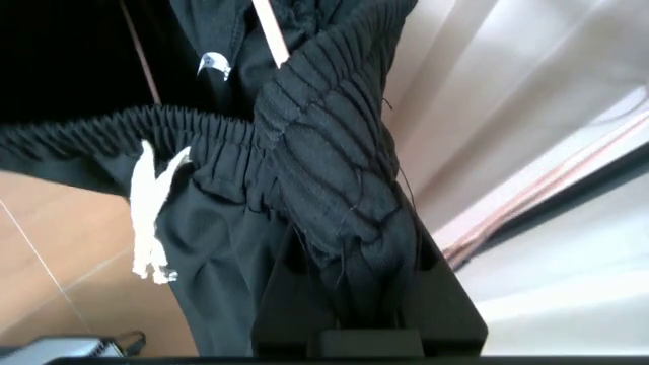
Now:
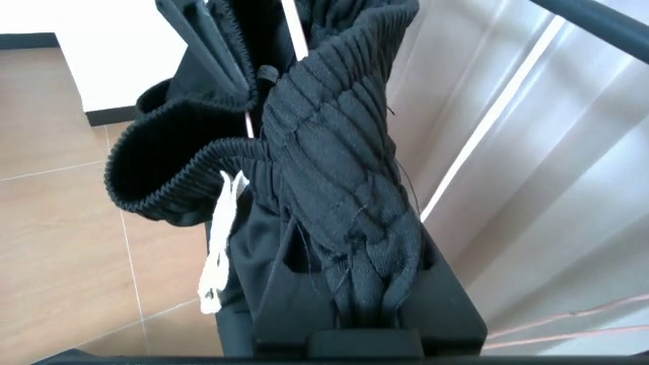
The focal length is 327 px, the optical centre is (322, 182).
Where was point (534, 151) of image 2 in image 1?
[428, 22]
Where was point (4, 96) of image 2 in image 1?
out of view
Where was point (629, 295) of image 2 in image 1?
[517, 153]
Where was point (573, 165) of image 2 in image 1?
[465, 31]
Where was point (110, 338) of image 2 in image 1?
[28, 319]
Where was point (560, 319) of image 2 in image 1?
[464, 188]
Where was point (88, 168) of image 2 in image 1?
out of view
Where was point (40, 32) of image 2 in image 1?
out of view
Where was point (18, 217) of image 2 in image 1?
out of view
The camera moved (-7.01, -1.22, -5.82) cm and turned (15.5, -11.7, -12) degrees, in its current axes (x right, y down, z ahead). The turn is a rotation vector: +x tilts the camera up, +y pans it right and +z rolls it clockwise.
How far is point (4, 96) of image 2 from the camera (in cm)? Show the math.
Match in image 1: out of view, so can't triangulate
Depth ~ 156.9 cm
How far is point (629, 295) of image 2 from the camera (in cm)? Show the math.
Match in image 1: (517, 153)
Lens distortion: small
Without the rotation = (517, 153) rotated by (-15.5, 11.7, 12) degrees = (623, 303)
Shift in y = 303 - 295 = 8 px, too small to triangulate
Depth ~ 54.9 cm
